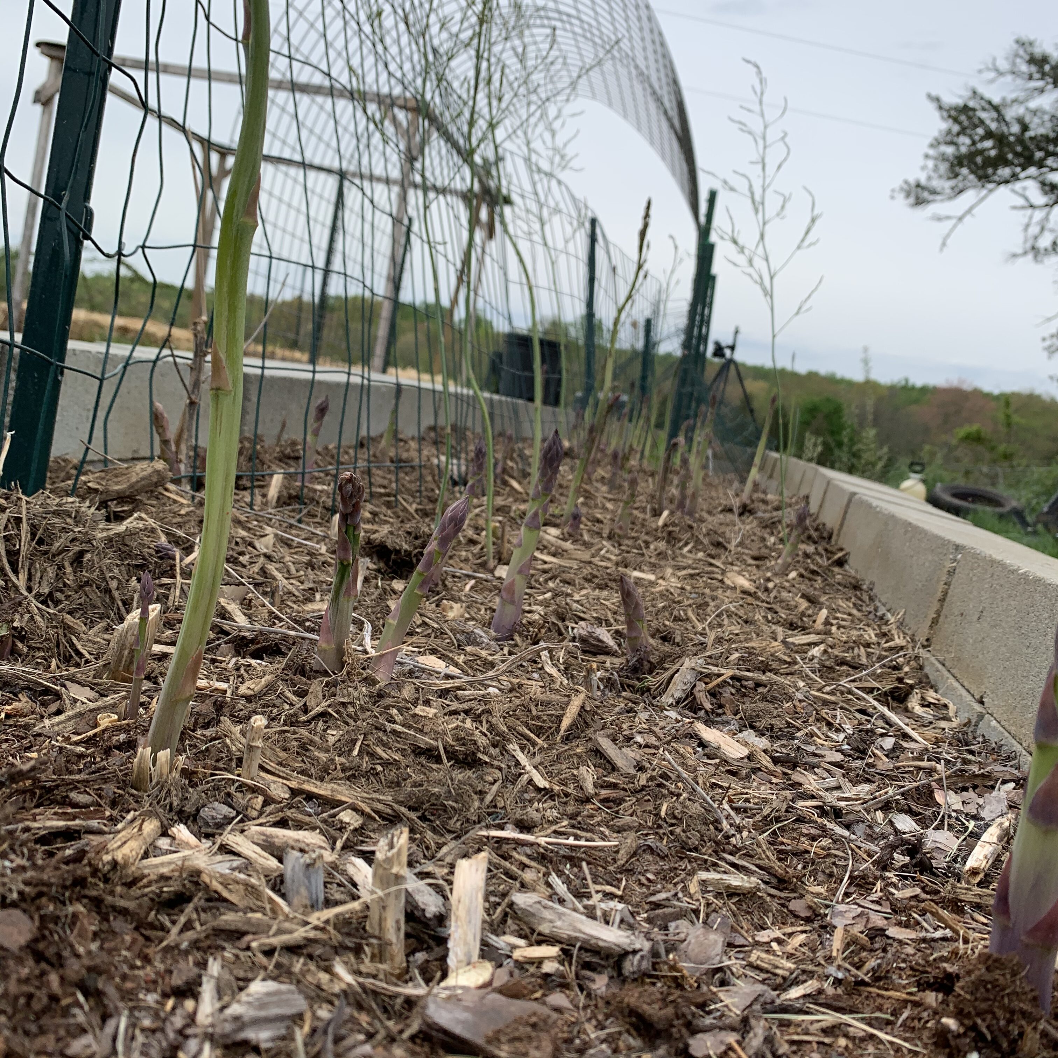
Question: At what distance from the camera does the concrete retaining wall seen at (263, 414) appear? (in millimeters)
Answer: about 3589 mm

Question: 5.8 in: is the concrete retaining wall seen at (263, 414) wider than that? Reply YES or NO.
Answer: YES

